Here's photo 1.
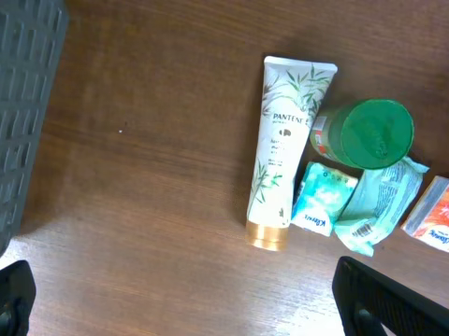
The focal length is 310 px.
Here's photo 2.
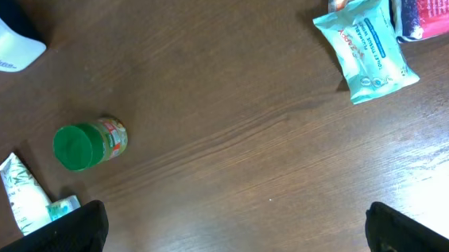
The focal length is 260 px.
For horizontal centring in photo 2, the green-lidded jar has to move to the right.
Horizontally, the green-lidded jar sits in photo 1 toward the right.
